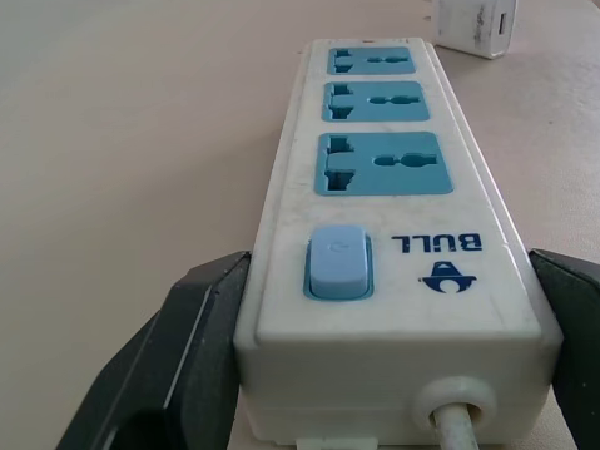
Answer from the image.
Assess: is the blue switch narrow enough for a finger spread of 2.2 cm? Yes or no? Yes.
How far should the blue switch located at (338, 268) move left/right, up/down and forward/back, in the camera's frame, to reach where the power strip located at (386, 242) is? Measure in centimeters. Positive means right and down and forward. (1.0, -0.4, 1.2)
